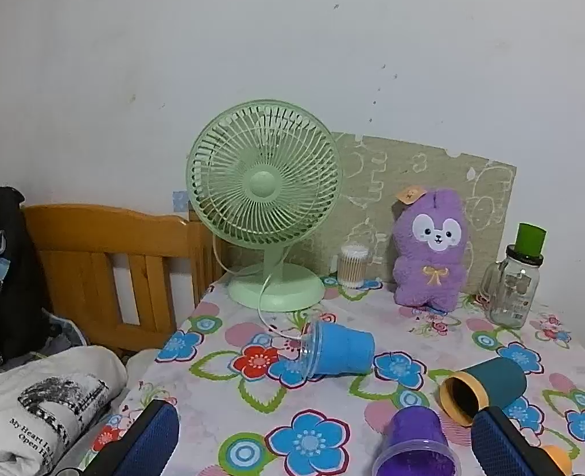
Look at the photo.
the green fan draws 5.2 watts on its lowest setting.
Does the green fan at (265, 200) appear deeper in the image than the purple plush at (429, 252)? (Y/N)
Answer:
N
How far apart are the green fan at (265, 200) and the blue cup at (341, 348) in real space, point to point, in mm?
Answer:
about 216 millimeters
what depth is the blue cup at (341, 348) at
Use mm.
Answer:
about 392 millimeters
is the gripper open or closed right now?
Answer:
the gripper is open.
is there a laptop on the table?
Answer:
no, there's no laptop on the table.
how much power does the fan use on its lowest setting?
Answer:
it uses 5.2 watts on its lowest setting.
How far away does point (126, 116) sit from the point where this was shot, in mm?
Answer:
about 686 millimeters
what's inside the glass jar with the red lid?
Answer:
the jar's lid is green, not red
